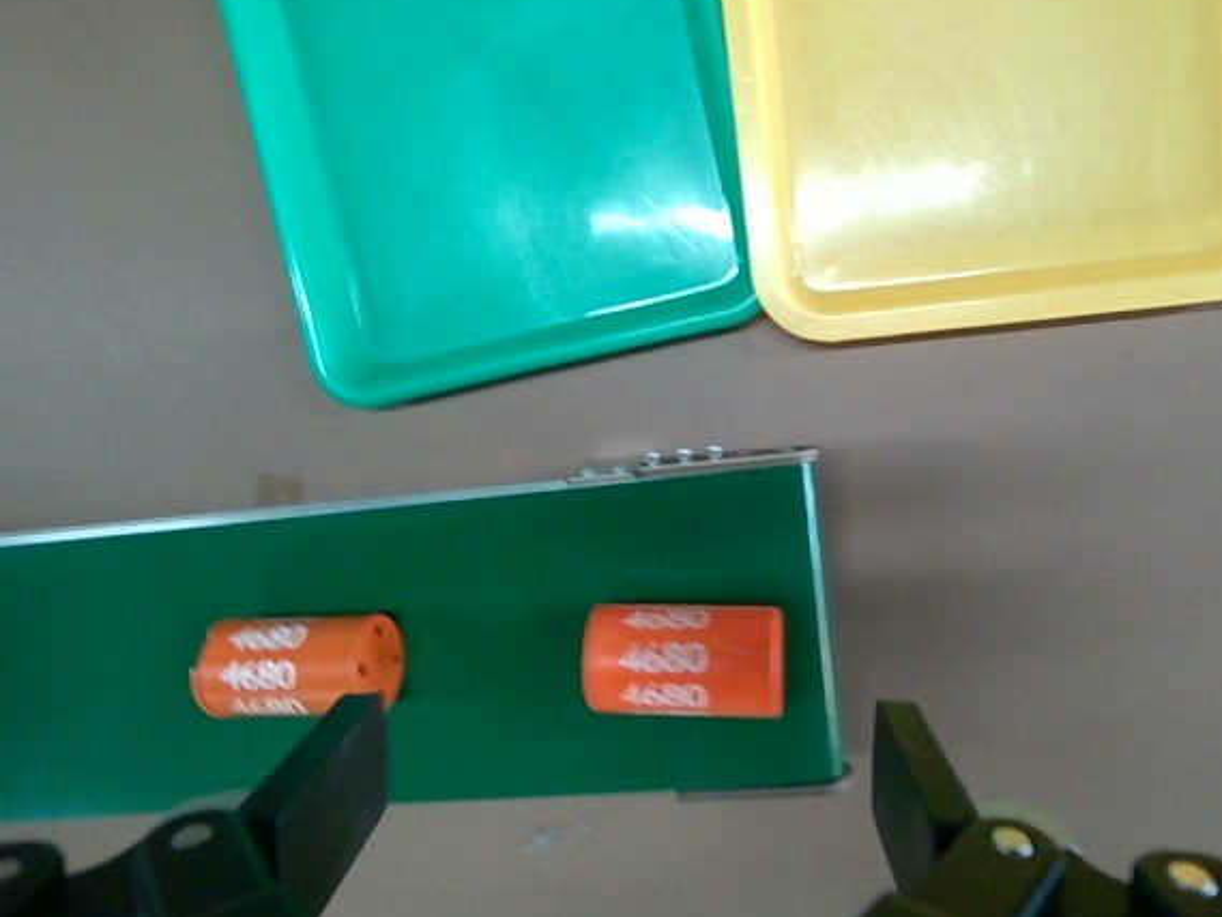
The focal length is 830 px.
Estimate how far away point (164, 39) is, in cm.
45.7
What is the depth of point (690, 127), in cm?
42.5
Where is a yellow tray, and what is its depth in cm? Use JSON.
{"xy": [1019, 108], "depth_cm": 40.5}
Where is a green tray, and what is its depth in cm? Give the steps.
Pixel: (484, 80)
Endpoints: (261, 159), (721, 53)
Size in the image = √((721 − 261)² + (159 − 53)²) = 472 px
Actual size ≈ 24.4 cm
Distance from the camera = focal length × actual size / size in the image = 830 × 24.4 / 472 = 42.9 cm
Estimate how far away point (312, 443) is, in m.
0.472
